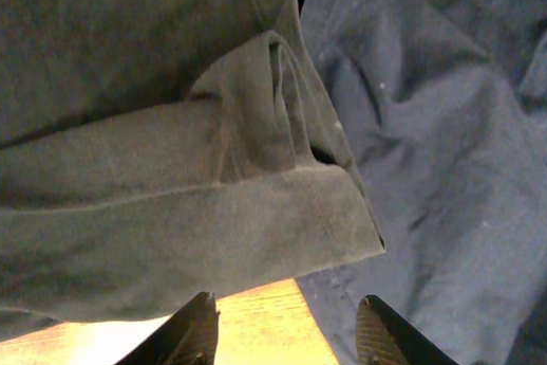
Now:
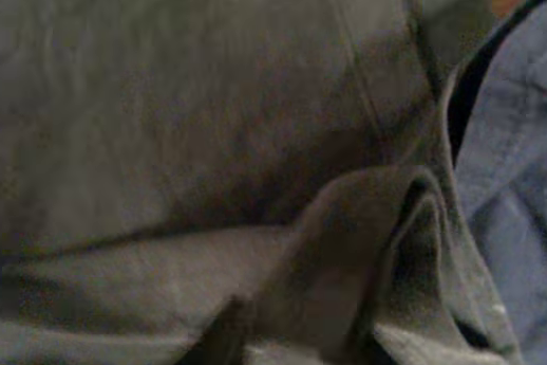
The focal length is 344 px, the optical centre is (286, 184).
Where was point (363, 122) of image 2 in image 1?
[252, 16]
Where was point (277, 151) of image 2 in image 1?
[188, 42]
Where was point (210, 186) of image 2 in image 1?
[133, 75]
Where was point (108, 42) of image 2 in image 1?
out of view
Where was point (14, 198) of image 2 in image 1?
out of view
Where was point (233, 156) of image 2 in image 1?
[153, 48]
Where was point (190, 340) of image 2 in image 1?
[120, 206]
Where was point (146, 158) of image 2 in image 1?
[72, 54]
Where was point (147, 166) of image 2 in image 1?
[74, 62]
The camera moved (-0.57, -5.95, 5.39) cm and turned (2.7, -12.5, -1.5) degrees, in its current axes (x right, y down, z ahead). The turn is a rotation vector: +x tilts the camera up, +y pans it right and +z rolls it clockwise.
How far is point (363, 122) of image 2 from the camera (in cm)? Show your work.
In image 1: (252, 16)
Lens distortion: small
Corrected for the turn = (252, 16) rotated by (-2.7, 12.5, 1.5) degrees = (331, 35)
Disparity in y = 35 - 122 = -87 px
Pixels from centre = 35 - 184 = -149 px
Depth = (focal length * move down - pixels from centre * move ahead) / disparity = (344 * (-5.95) - (-149) * 5.39) / (-87) = (-2046.8 - (-803.11)) / (-87) = -1243.69 / (-87) = 14.3 cm
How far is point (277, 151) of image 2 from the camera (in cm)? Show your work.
In image 1: (188, 42)
Lens distortion: small
Corrected for the turn = (188, 42) rotated by (-2.7, 12.5, 1.5) degrees = (270, 64)
Disparity in y = 64 - 151 = -87 px
Pixels from centre = 64 - 184 = -120 px
Depth = (focal length * move down - pixels from centre * move ahead) / disparity = (344 * (-5.95) - (-120) * 5.39) / (-87) = (-2046.8 - (-646.8)) / (-87) = -1400 / (-87) = 16.1 cm
